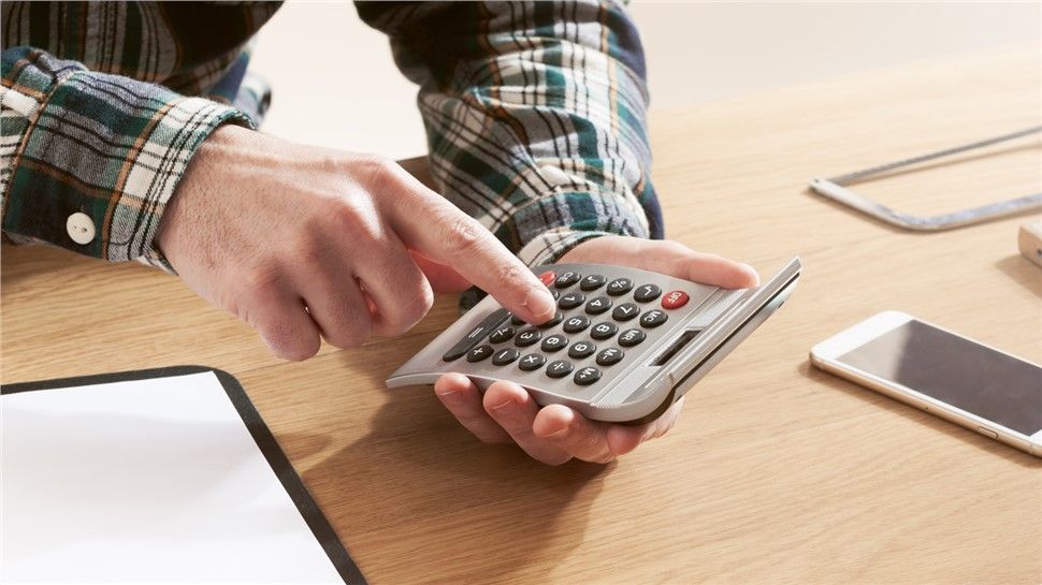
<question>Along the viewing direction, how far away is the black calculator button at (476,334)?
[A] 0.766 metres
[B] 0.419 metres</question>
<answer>A</answer>
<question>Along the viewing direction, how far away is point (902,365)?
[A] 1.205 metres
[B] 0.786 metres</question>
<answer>B</answer>
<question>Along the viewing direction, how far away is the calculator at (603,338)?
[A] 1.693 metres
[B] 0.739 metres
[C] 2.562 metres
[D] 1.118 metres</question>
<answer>B</answer>
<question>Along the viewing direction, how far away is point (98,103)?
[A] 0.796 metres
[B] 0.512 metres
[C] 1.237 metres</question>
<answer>A</answer>
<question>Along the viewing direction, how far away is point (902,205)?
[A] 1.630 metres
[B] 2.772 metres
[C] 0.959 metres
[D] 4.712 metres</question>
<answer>C</answer>
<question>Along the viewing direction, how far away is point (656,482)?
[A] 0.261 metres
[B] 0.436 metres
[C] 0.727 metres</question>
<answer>C</answer>
